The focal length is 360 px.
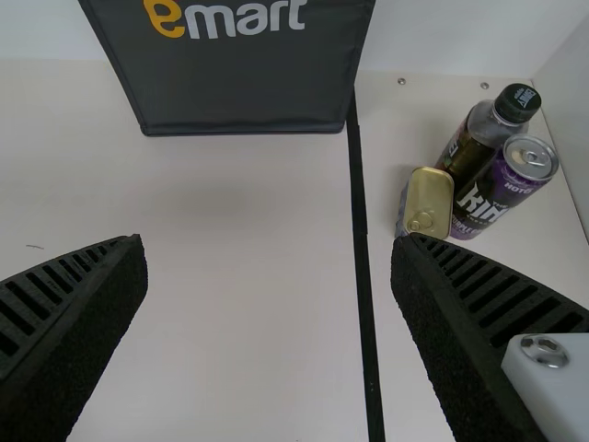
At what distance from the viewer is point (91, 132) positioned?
0.521 metres

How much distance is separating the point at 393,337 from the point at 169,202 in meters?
0.329

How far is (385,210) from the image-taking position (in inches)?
19.29

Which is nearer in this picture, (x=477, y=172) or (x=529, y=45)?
(x=477, y=172)

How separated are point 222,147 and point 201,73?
0.425 feet

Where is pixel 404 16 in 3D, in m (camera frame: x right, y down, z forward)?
(0.155, -0.289, 0.508)

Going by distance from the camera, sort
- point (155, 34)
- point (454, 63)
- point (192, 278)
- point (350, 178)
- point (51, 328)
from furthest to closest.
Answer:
point (454, 63)
point (350, 178)
point (192, 278)
point (155, 34)
point (51, 328)

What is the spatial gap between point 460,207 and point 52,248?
0.502m

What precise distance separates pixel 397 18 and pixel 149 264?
1.565 feet

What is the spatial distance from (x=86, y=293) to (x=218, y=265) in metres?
0.368

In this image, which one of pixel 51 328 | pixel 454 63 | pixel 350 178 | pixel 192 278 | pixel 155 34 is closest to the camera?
pixel 51 328

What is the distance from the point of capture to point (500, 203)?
1.250 ft

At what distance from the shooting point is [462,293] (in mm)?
84

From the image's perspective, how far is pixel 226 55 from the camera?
382mm

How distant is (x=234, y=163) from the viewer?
510mm

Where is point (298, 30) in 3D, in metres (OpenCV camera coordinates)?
(0.004, -0.192, 0.365)

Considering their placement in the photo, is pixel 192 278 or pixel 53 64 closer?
pixel 192 278

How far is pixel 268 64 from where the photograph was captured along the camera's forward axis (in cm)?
40.2

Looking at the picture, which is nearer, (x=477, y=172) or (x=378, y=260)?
(x=477, y=172)

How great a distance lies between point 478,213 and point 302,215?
212 mm

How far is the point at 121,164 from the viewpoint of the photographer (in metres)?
0.501

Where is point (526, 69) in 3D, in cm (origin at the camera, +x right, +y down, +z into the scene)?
(38.2, -24.9, 59.0)

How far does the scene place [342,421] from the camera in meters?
0.381
